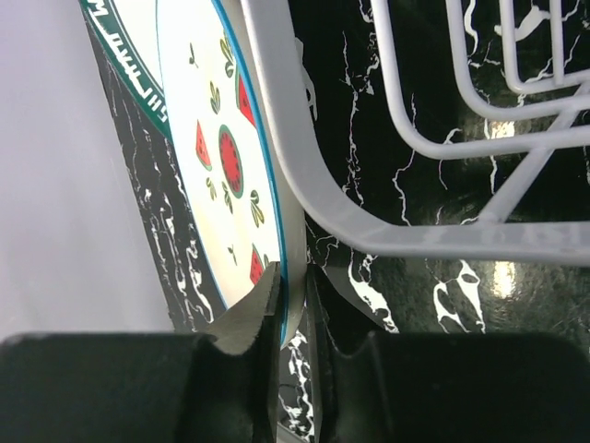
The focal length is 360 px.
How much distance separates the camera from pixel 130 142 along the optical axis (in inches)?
15.16

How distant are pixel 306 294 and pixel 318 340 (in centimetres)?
5.5

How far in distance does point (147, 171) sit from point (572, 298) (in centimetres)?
37.0

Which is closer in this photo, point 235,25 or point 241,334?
point 241,334

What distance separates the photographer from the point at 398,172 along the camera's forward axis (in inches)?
7.14

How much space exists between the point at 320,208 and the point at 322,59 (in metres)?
0.151

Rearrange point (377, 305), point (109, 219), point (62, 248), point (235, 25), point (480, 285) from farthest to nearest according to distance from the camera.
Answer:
1. point (109, 219)
2. point (62, 248)
3. point (377, 305)
4. point (480, 285)
5. point (235, 25)

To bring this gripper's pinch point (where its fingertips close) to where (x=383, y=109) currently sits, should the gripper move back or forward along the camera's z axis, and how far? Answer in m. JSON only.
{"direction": "forward", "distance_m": 0.027}

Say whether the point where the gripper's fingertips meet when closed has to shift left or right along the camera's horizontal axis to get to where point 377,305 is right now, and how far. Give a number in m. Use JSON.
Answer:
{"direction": "right", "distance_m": 0.050}

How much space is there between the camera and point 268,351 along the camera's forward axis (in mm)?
78

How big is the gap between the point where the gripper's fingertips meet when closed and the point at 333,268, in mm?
90

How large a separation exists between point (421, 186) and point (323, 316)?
0.108 m

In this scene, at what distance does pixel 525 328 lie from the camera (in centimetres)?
16.2

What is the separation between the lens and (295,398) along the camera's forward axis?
31.9cm

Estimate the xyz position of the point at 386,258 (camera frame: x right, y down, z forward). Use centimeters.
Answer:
(4.9, 1.9, 20.3)

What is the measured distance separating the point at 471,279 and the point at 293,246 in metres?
0.099

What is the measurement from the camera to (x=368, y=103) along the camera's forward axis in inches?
7.12

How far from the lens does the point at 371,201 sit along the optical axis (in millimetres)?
198

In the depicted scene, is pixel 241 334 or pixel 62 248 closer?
pixel 241 334

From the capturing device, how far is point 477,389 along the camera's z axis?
31 millimetres

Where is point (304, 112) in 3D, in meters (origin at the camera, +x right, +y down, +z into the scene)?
(0.001, -0.022, 0.069)

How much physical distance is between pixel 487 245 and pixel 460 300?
0.476 ft

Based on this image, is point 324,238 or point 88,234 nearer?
point 324,238

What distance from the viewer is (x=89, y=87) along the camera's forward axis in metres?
0.429

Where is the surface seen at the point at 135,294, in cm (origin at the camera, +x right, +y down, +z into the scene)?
(-24.0, 10.2, 53.0)

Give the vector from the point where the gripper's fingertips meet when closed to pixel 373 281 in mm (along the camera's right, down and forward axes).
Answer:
(47, 14, 66)

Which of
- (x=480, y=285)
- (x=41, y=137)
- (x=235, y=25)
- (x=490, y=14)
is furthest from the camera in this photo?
(x=41, y=137)
